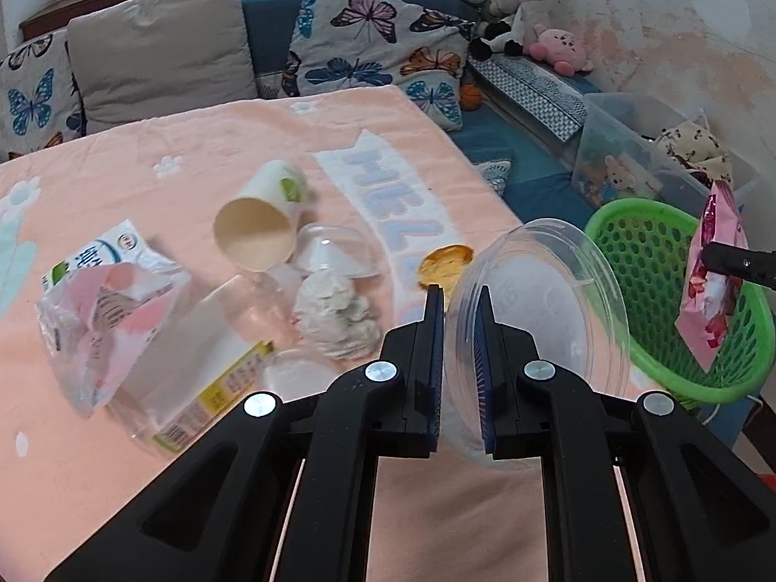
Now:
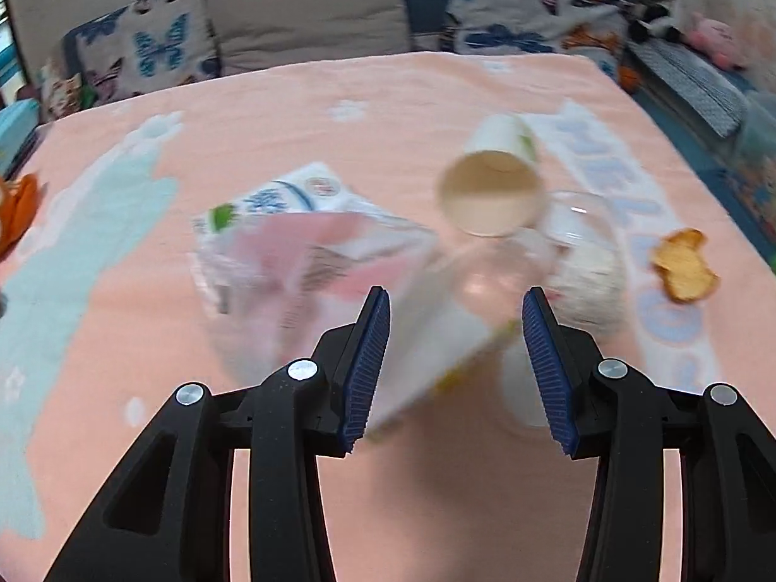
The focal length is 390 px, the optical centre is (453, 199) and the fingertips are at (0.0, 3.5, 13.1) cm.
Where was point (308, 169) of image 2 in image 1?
[120, 226]
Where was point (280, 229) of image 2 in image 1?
[85, 280]
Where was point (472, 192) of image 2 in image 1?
[243, 235]
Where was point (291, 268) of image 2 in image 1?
[89, 311]
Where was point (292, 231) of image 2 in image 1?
[91, 281]
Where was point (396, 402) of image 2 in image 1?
[175, 414]
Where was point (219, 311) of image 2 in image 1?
[55, 349]
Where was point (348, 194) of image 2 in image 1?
[143, 246]
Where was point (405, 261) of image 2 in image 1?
[167, 299]
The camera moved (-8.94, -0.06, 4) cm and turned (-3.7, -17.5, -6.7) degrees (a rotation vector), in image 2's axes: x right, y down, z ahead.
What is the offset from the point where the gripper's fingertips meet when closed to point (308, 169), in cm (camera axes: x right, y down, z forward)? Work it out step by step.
In image 1: (120, 226)
Lens distortion: too large to triangulate
Depth by eye ~ 27.1 cm
Right of the camera ~ -10.6 cm
Down from the camera ~ -2.2 cm
From the fingertips = (right, down, depth) - fingertips = (-10.6, -2.2, 27.1) - (0.0, 3.5, 13.1) = (-10.6, -5.7, 14.0) cm
Between the fingers? no
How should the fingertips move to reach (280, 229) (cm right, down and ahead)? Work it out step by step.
In image 1: (85, 280)
Lens distortion: too large to triangulate
Depth by eye ~ 18.2 cm
Right of the camera ~ -8.7 cm
Down from the camera ~ 1.5 cm
From the fingertips = (right, down, depth) - fingertips = (-8.7, 1.5, 18.2) - (0.0, 3.5, 13.1) = (-8.7, -2.0, 5.1) cm
Between the fingers? no
